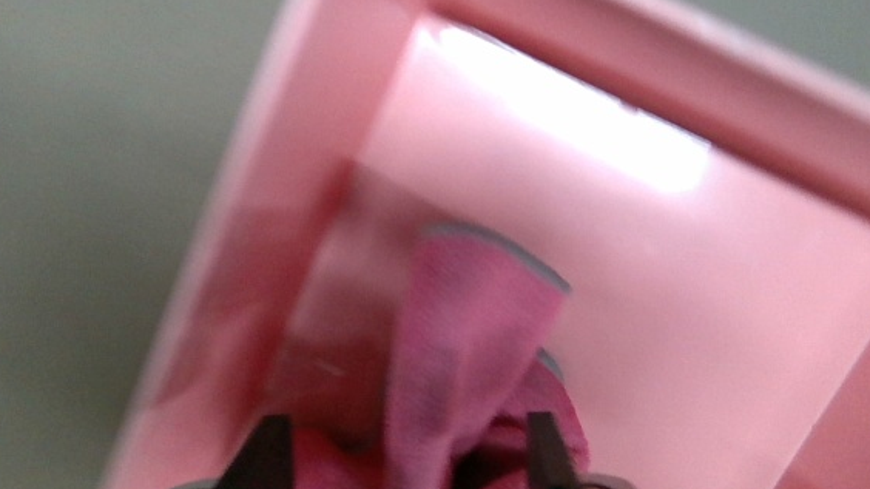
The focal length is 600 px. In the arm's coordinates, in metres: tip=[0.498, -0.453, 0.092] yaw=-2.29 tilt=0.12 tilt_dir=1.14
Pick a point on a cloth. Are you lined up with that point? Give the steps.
Cloth: pixel (461, 386)
Where the gripper would land: (416, 415)
Gap right in the picture ≈ 0.013 m
Gap up in the picture ≈ 0.005 m
Picture right, in the arm's axes = (cos(yaw), sin(yaw)) = (cos(-2.29), sin(-2.29)) = (-0.659, -0.752)
Picture up, in the arm's axes = (-sin(yaw), cos(yaw)) = (0.752, -0.659)
Move = gap right · picture right + gap up · picture up = 0.013 · (-0.659, -0.752) + 0.005 · (0.752, -0.659) = (-0.005, -0.013) m
New position = tip + move = (0.498, -0.453) + (-0.005, -0.013) = (0.493, -0.466) m
Length of the move = √((-0.005)² + (-0.013)²) = 0.014 m
Lined up (within 0.02 m)? 0.014 < 0.02, so yes
